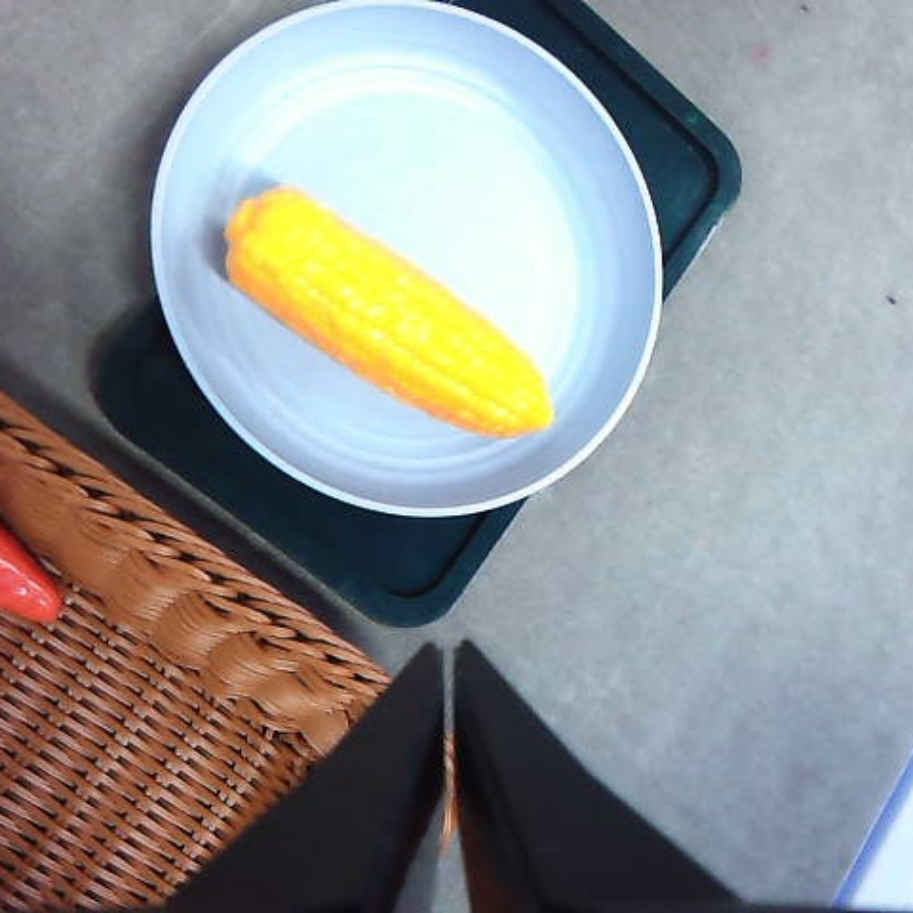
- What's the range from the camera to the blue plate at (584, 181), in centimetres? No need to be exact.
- The camera is 37 centimetres from the blue plate at (584, 181).
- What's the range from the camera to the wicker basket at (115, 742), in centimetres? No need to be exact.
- The camera is 30 centimetres from the wicker basket at (115, 742).
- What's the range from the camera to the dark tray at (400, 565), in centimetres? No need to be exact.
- The camera is 35 centimetres from the dark tray at (400, 565).
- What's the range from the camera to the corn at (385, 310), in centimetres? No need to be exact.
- The camera is 32 centimetres from the corn at (385, 310).
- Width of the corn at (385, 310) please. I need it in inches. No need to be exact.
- 2 inches
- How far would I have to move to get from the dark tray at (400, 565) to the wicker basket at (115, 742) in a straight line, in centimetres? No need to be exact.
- Approximately 12 centimetres.
